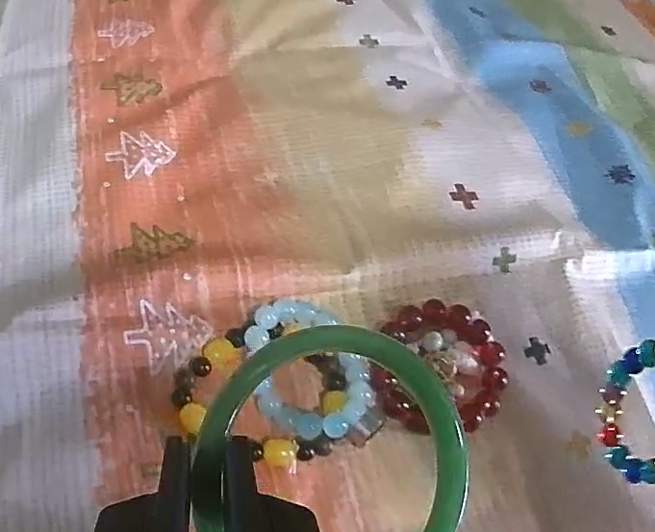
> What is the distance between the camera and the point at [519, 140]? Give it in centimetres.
about 40.8 centimetres
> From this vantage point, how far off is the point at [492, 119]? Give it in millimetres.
about 417 millimetres
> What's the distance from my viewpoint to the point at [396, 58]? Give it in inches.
about 17.5 inches
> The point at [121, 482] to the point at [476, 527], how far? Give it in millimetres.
about 162 millimetres
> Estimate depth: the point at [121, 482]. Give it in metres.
about 0.226 metres
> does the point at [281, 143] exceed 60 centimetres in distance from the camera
no
